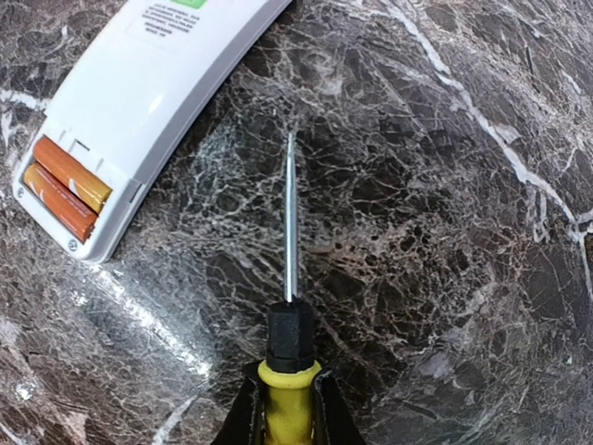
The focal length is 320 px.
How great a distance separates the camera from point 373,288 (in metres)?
0.102

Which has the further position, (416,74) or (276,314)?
(416,74)

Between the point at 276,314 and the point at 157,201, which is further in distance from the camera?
the point at 157,201

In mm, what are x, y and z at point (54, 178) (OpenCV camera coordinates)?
(-84, -16, 93)

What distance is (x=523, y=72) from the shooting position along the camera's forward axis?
10.8 cm

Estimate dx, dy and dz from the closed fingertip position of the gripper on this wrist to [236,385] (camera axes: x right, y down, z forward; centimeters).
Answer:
(-1.8, 0.4, 0.6)

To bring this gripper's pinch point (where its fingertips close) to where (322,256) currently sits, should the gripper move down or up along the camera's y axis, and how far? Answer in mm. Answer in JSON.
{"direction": "up", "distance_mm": 41}

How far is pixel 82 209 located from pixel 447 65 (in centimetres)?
14.7

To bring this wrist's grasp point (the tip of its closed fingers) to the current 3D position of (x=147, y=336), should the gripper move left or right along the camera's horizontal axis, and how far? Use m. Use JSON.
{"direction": "left", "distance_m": 0.051}

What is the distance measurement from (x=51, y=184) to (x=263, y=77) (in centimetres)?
8.7

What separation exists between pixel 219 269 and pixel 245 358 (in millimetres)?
32

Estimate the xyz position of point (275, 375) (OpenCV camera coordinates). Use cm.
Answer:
(-0.3, 4.2, 8.1)

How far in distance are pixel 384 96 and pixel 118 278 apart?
11.8cm

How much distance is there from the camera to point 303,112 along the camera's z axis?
0.107m

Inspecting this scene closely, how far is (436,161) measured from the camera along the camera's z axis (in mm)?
105

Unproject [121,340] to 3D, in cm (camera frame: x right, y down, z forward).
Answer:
(-6.2, 4.4, 10.1)

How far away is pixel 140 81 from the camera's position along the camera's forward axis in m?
0.091

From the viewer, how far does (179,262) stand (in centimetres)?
10.3

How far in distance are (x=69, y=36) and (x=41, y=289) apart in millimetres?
120

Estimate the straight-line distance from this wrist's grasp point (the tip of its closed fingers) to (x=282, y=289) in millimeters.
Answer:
31

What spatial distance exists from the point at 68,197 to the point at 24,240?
44 millimetres

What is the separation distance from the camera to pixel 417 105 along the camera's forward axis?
0.107 meters

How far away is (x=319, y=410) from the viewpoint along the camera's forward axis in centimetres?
7.0

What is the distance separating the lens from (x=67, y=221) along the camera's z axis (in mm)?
90
